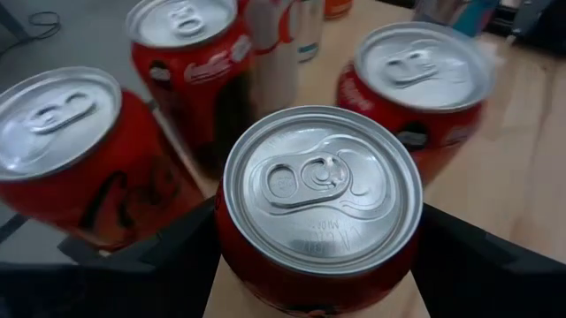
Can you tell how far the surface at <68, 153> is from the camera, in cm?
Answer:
9.4
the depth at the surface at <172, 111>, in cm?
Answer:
15.7
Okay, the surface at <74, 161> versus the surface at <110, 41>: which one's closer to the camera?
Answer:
surface at <74, 161>
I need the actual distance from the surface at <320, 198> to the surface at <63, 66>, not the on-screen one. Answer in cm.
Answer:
230.0
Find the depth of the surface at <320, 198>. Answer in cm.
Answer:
8.0
